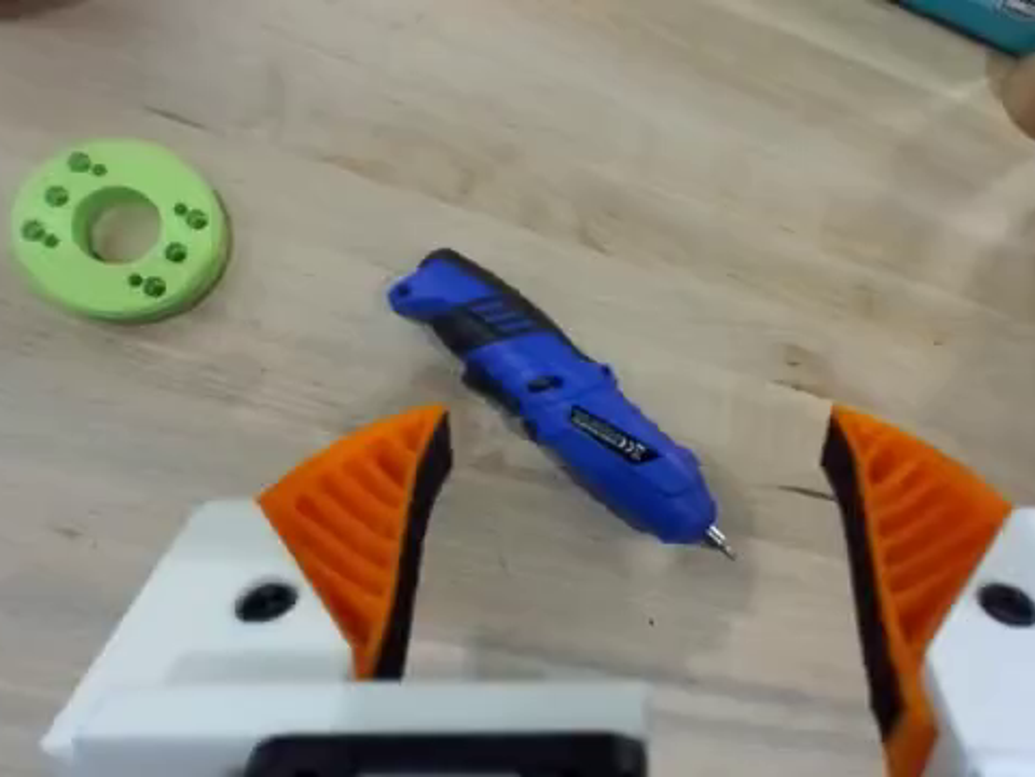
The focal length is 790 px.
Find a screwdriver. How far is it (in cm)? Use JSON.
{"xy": [553, 400], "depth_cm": 38.5}
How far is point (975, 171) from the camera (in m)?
0.517
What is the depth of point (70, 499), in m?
0.366
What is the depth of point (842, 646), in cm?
45.2
